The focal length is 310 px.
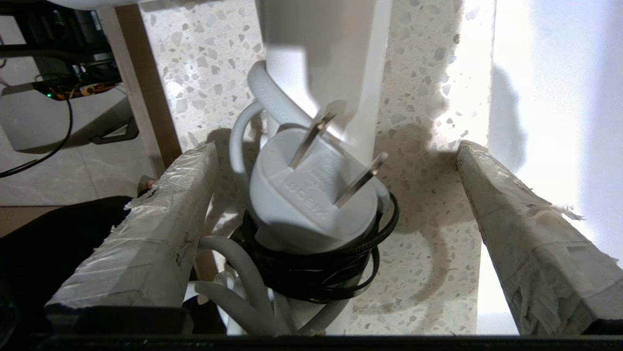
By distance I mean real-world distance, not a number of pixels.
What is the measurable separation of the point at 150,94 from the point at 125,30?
0.108 metres

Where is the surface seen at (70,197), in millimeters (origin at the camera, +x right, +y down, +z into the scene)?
(-919, 79, 1188)

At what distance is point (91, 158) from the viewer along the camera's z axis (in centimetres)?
111.3

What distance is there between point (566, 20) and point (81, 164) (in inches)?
53.74

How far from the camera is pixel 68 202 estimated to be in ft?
3.927

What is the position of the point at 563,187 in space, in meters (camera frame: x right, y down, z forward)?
(0.225, 0.010, 0.279)

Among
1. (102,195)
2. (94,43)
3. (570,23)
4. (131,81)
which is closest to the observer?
(570,23)

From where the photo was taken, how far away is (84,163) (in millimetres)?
1126

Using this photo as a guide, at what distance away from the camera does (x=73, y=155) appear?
1.118m

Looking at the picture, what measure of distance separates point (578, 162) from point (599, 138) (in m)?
0.025

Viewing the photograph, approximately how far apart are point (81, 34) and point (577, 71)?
3.167 feet

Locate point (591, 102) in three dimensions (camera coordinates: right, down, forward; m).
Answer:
(0.230, -0.061, 0.256)

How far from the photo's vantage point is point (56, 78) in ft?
2.833

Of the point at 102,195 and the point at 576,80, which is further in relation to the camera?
the point at 102,195

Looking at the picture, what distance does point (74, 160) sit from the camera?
3.695ft

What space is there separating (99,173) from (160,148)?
2.385 feet

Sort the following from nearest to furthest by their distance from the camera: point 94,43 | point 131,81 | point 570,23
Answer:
1. point 570,23
2. point 131,81
3. point 94,43

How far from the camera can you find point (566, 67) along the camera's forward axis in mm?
248

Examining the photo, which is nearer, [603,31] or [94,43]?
[603,31]

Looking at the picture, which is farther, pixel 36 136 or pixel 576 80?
pixel 36 136

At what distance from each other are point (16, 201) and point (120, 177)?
0.489 metres

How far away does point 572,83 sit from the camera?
0.252 m

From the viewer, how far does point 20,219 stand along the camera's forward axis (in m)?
1.179
